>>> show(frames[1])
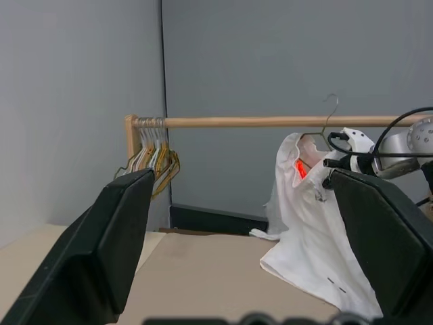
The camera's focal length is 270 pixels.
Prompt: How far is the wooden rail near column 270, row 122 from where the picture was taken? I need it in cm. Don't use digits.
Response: sixty-five centimetres

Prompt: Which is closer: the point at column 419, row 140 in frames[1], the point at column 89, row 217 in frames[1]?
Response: the point at column 89, row 217 in frames[1]

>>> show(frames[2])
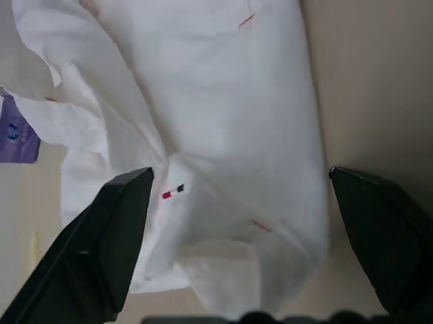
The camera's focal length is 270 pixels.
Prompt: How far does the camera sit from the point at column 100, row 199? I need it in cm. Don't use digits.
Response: seven centimetres

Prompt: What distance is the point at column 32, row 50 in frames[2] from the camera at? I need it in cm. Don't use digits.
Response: seventeen centimetres

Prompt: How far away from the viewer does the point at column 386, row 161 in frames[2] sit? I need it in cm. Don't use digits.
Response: eight centimetres

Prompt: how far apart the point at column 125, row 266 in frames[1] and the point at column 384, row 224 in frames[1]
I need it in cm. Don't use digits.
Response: seven centimetres

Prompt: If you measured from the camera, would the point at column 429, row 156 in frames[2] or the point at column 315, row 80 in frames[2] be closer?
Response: the point at column 429, row 156 in frames[2]

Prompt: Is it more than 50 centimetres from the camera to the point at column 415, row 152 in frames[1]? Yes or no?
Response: no

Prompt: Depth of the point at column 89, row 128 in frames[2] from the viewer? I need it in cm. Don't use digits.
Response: sixteen centimetres

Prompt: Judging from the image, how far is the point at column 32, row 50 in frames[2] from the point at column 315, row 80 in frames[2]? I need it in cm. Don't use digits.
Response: eighteen centimetres

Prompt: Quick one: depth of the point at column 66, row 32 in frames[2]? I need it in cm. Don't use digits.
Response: seventeen centimetres

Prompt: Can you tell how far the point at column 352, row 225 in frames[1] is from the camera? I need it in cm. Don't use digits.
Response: nine centimetres

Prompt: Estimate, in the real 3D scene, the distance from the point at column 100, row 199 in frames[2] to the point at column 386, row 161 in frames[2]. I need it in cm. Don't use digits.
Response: nine centimetres

